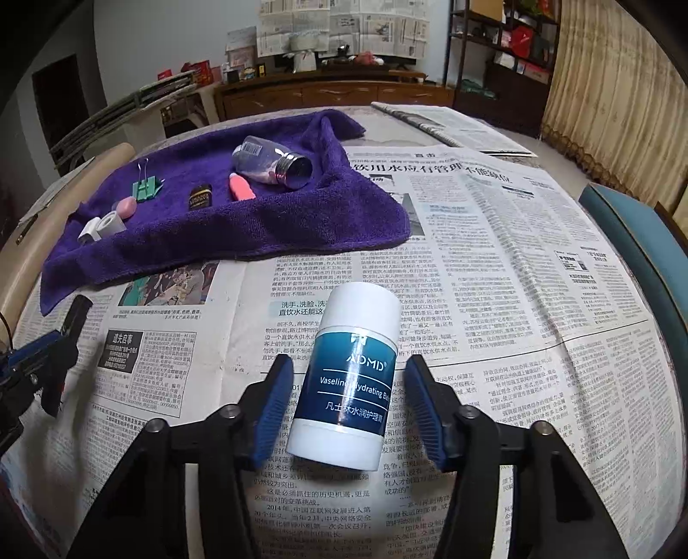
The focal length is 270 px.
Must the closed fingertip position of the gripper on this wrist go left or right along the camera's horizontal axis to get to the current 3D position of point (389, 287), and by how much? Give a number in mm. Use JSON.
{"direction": "right", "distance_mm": 23}

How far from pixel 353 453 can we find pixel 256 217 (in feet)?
0.459

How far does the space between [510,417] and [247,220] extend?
18.8cm

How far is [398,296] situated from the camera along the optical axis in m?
0.152

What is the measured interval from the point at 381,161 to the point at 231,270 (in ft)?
0.642

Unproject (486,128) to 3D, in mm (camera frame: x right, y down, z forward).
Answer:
(266, -319, 388)

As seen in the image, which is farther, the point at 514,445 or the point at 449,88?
the point at 449,88

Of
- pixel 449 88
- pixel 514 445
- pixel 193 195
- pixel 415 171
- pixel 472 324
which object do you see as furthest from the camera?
pixel 449 88

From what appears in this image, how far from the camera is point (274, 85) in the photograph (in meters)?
1.450

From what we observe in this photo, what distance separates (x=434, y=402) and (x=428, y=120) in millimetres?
451

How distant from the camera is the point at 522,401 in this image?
0.110 meters

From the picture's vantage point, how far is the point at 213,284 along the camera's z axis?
0.158m

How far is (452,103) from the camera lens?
62.48 inches

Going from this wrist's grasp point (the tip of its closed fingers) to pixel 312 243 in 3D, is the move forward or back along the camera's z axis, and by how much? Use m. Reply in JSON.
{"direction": "forward", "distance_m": 0.038}

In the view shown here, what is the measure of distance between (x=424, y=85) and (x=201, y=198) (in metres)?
2.097

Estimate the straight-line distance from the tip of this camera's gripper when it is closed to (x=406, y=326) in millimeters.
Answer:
37

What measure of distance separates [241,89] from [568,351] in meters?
2.261

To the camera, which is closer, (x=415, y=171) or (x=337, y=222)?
(x=337, y=222)

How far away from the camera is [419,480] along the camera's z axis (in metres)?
0.093

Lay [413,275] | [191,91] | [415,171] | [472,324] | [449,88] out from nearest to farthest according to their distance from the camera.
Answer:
[472,324] < [413,275] < [415,171] < [191,91] < [449,88]

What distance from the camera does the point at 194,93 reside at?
1.271 meters

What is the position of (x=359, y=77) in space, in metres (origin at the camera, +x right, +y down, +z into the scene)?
(0.074, -1.601, 1.480)

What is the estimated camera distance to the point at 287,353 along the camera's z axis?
0.429ft

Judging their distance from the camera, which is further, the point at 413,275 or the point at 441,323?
the point at 413,275

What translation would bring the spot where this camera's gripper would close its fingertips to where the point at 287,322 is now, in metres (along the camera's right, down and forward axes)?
(-0.035, -0.021, 0.012)

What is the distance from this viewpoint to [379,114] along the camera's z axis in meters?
0.392

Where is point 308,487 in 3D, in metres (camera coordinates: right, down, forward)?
(-0.017, 0.083, 0.091)
